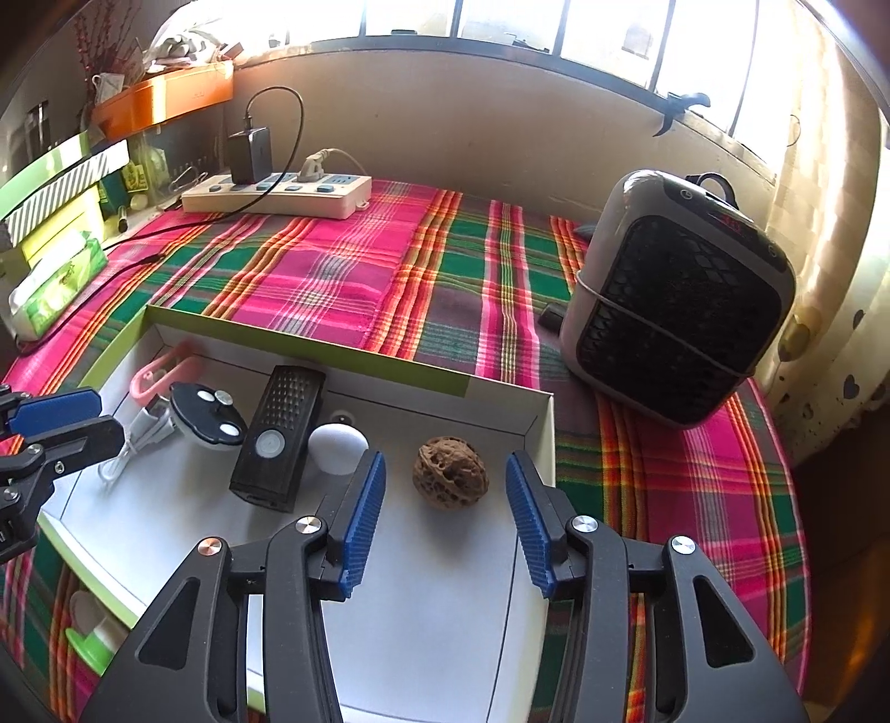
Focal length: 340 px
Sliding the grey fan heater over to the brown walnut would move it in the image in this vertical direction: down.
direction to move the brown walnut to reach the grey fan heater, left or right: right
